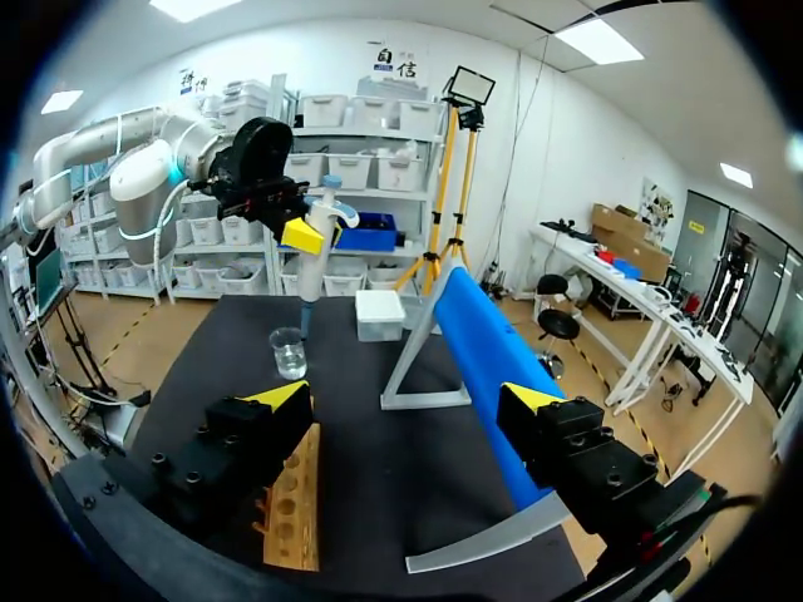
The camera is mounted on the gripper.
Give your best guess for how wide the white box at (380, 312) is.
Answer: 10 centimetres
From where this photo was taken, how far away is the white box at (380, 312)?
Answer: 59 centimetres
